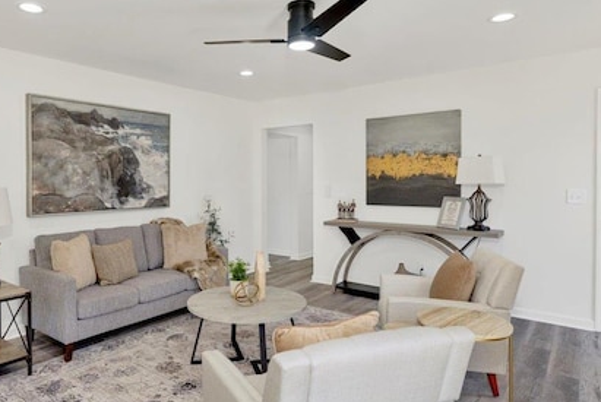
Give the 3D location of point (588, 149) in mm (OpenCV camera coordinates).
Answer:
(2472, -459, 4175)

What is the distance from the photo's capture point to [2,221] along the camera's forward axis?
2.70 m

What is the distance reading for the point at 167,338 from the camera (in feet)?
11.5

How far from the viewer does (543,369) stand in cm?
334

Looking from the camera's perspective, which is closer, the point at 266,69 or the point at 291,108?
the point at 266,69

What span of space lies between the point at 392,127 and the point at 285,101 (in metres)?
1.56

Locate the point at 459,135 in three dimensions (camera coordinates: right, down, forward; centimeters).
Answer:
(160, -69, 470)

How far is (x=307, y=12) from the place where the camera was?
260cm

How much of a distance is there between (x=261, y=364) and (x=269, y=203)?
16.1 ft

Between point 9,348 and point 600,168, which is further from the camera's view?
point 600,168

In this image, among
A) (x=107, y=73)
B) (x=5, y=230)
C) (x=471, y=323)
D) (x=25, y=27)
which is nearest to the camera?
(x=471, y=323)

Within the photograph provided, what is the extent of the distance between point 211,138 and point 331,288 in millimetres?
2395

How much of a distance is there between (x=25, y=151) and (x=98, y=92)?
946 mm

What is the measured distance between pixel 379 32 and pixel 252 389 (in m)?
2.72

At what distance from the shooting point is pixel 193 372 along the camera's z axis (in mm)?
2943

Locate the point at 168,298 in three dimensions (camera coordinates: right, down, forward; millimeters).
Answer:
(-1206, 889, 3796)

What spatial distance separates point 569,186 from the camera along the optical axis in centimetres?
426

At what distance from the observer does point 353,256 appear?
527cm

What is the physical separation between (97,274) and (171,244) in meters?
0.86

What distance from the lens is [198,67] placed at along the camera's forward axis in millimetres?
4079

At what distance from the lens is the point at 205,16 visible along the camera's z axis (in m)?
2.80

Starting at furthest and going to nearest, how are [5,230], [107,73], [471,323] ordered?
[107,73] → [5,230] → [471,323]

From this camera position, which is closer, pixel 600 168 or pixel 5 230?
pixel 5 230
